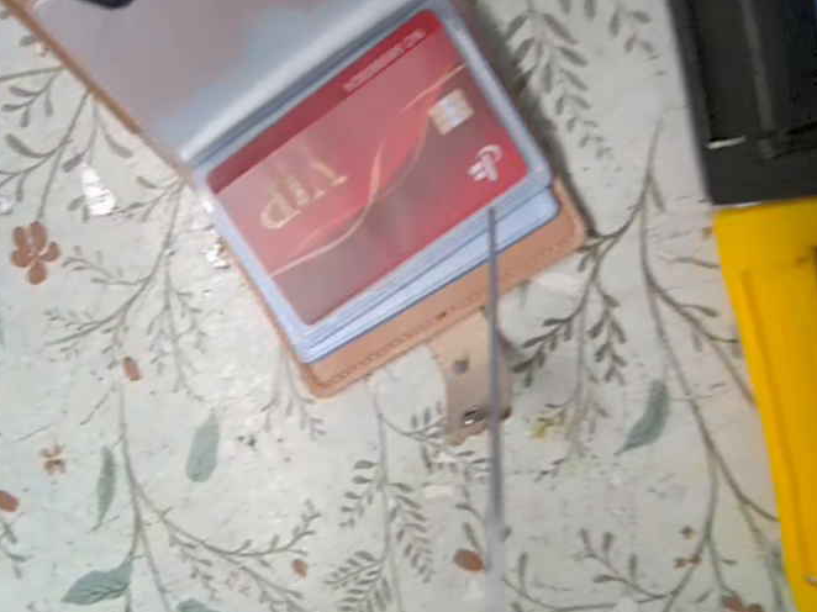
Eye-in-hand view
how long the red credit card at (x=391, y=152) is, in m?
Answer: 0.086
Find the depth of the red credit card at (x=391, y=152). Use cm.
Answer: 25.0
